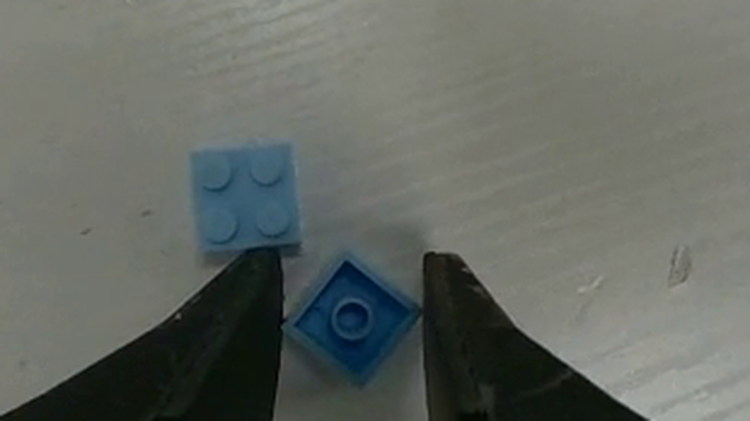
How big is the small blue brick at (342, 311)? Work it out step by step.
True size ~ 1.6 cm
Edge pixels: (312, 288), (393, 349)
Size in pixels = sqrt((393 - 312)**2 + (349 - 288)**2) = 101 px
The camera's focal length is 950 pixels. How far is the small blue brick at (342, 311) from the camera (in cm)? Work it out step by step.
Depth = focal length * true size / size in pixels = 950 * 1.6 / 101 = 15.0 cm
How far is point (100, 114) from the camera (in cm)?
15.3
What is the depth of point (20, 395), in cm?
15.0
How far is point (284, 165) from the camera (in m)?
0.155
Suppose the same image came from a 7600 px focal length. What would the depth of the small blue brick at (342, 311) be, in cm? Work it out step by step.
Depth = focal length * true size / size in pixels = 7600 * 1.6 / 101 = 120.4 cm
